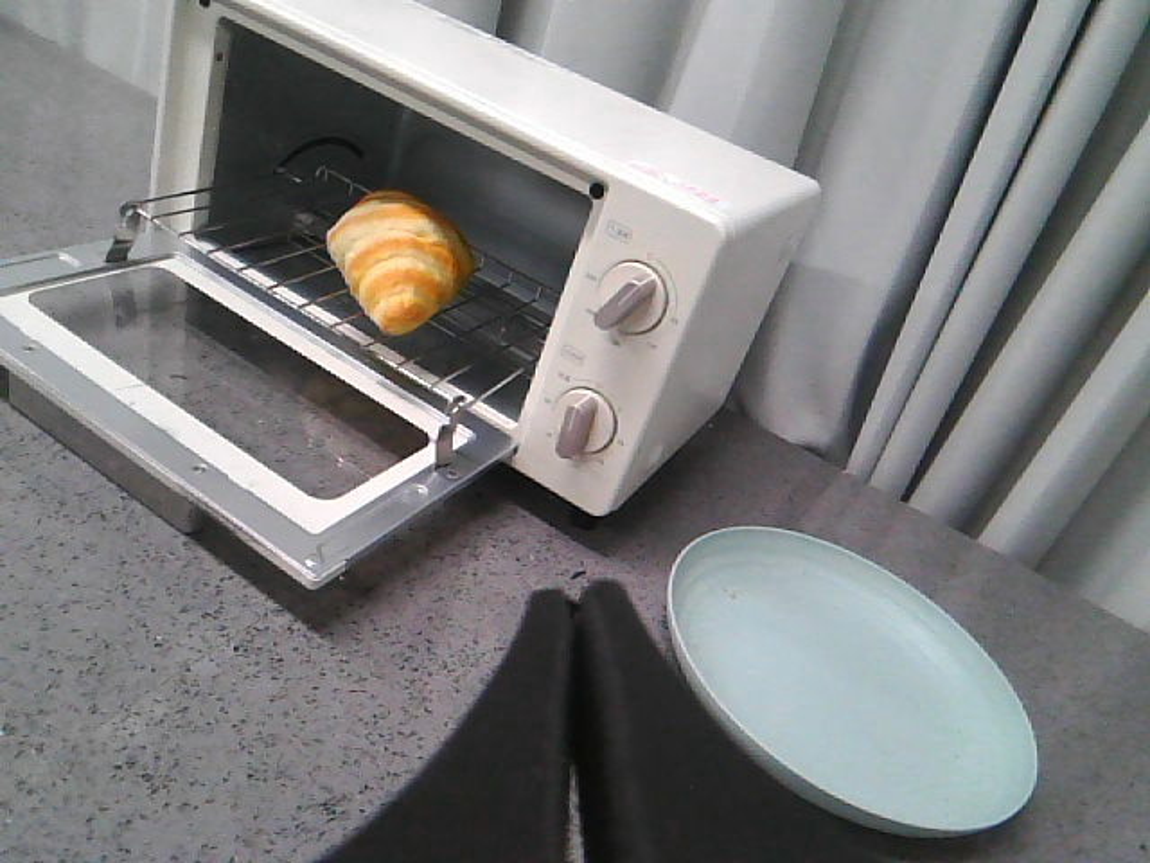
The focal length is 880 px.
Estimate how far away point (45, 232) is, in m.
0.610
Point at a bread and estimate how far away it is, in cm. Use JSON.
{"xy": [405, 261], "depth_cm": 49.0}
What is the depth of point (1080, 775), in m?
0.476
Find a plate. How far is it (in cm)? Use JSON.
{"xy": [852, 687], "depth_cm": 46.8}
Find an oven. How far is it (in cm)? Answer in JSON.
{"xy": [198, 349], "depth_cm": 54.6}
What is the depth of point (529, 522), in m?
0.507
